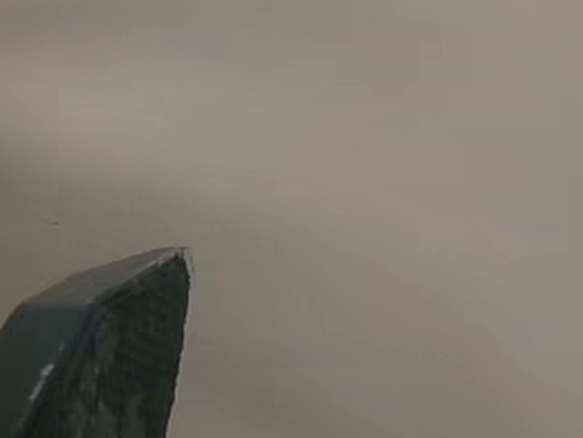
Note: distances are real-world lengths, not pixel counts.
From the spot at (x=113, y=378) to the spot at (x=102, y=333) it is 0.5 cm.
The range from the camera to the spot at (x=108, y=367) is 7.7 cm.
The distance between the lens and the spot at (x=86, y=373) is 7.3 cm.
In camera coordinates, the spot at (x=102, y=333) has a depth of 7.6 cm.
